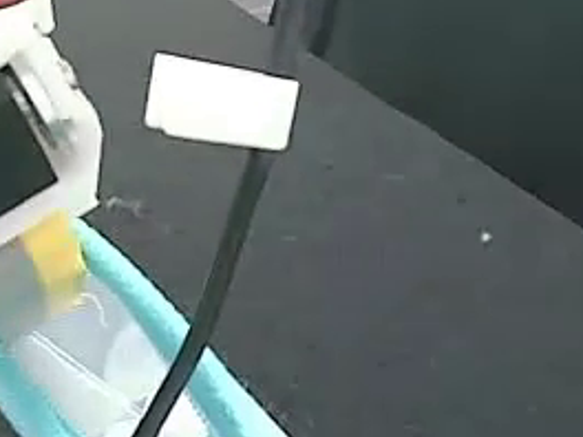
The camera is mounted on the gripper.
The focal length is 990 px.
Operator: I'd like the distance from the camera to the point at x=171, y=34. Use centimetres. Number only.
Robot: 56.9
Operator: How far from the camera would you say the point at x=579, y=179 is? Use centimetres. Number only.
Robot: 83.1
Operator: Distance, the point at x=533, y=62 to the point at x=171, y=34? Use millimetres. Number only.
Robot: 356
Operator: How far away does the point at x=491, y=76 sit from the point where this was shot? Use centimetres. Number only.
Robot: 83.8
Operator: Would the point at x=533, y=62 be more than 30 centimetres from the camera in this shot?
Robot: yes
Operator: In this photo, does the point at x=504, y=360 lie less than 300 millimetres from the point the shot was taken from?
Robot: no
